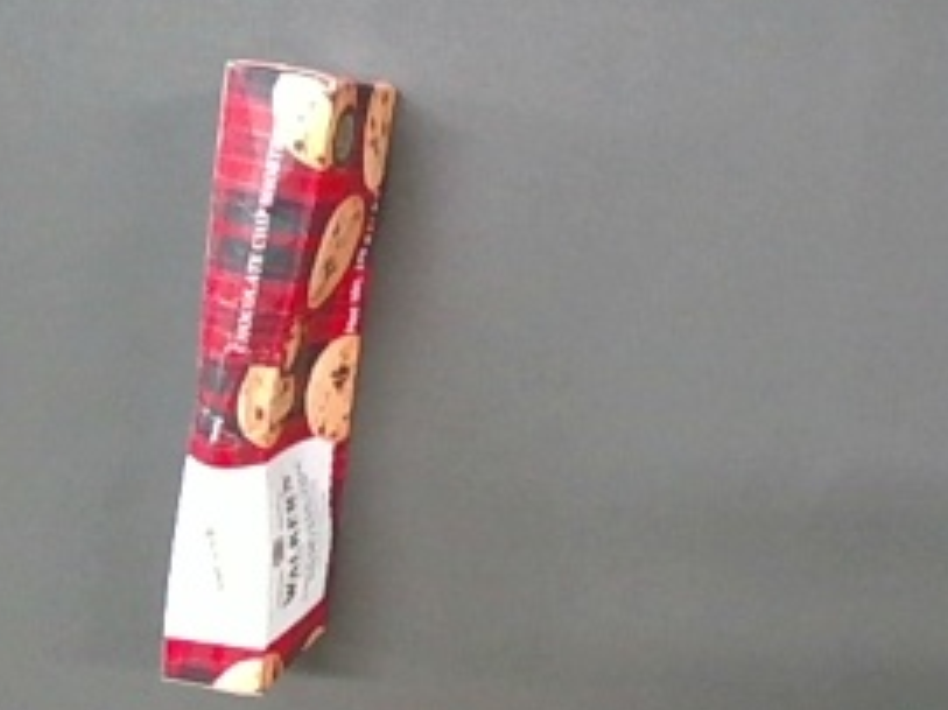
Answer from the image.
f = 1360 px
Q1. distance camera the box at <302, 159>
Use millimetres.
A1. 465 millimetres, roughly.

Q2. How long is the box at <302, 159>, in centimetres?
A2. Roughly 22.7 centimetres.

